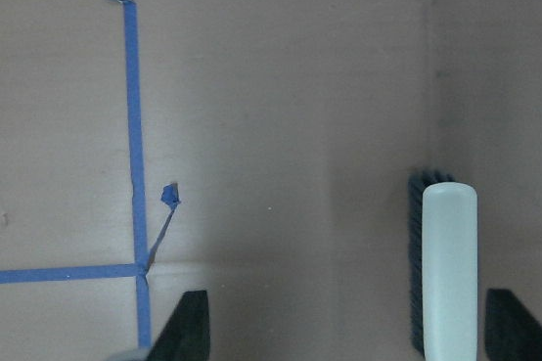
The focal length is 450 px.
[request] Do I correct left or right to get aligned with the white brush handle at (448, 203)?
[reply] Right for the white brush handle at (448, 203).
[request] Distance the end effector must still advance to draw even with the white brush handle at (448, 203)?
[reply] About 16.0 centimetres, forward only.
